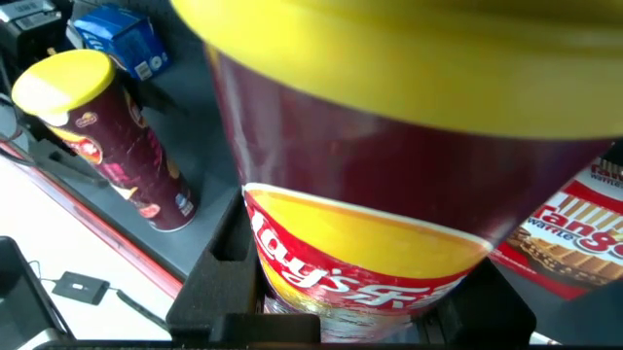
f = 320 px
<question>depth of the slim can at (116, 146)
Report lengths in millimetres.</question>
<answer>212</answer>
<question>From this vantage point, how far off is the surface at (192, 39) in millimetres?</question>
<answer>468</answer>
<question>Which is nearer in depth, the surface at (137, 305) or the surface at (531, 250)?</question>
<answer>surface at (531, 250)</answer>
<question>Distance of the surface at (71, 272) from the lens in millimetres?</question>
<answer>1203</answer>
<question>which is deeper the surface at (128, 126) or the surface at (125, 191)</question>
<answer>surface at (125, 191)</answer>
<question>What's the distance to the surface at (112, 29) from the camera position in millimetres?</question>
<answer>422</answer>
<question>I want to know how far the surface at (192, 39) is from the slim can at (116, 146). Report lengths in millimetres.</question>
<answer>316</answer>
